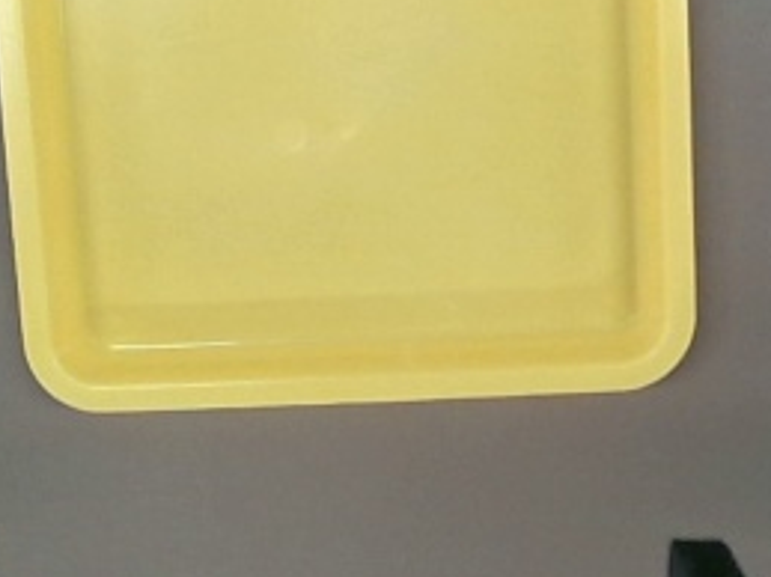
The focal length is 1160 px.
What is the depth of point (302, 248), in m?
0.594
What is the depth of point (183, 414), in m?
0.606
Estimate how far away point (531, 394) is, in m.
0.598
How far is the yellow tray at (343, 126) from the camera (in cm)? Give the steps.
Real size ≈ 33.3 cm
Edge pixels: (8, 145), (692, 114)
Apparent size = √((692 - 8)² + (145 - 114)²) = 685 px
Depth = focal length · real size / apparent size = 1160 · 33.3 / 685 = 56.4 cm
